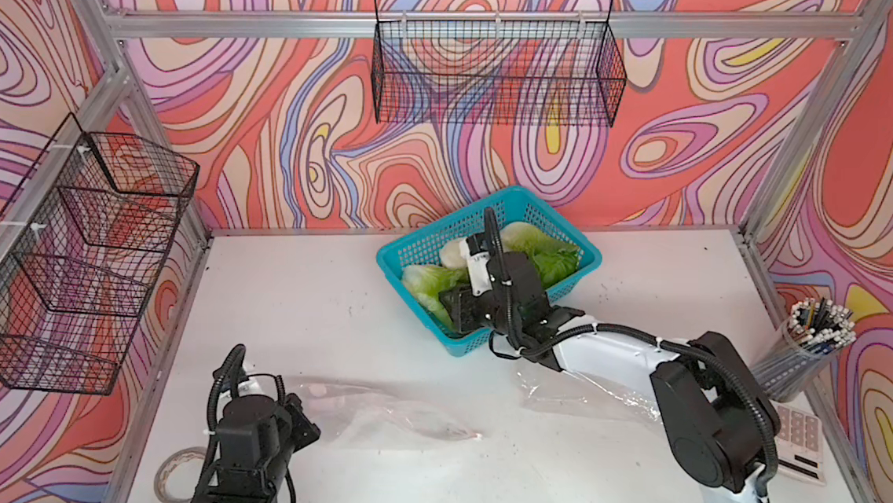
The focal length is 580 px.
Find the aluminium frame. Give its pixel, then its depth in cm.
(125, 71), 93.7 cm
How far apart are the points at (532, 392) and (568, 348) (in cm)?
24.8
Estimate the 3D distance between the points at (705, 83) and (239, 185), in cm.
90.8
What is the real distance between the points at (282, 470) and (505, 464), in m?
0.37
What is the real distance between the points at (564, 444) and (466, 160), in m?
0.57
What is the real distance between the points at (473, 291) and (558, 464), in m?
0.31
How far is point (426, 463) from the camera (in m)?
0.91
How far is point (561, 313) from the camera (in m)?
0.78
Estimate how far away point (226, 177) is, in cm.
115.7
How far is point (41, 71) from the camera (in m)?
0.79
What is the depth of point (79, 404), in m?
0.88
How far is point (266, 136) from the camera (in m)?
1.08
